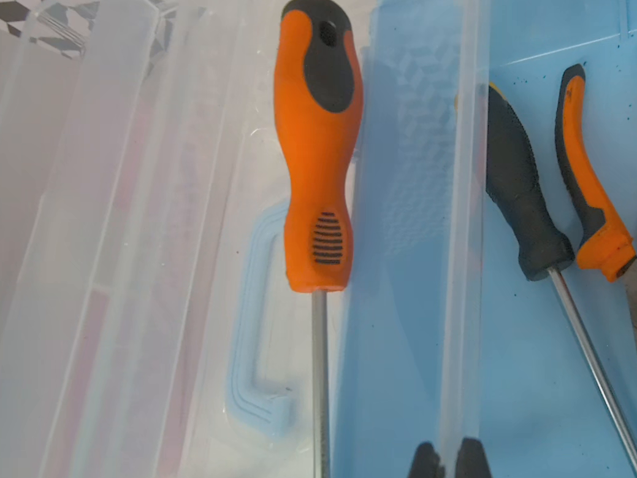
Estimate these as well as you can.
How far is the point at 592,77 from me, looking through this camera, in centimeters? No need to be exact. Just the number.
17
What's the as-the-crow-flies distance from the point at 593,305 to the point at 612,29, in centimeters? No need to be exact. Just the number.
12
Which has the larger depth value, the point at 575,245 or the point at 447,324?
point at 575,245
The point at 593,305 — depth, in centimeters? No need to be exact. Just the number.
15
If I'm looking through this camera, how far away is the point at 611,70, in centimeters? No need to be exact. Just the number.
17
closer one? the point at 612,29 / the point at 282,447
point at 612,29
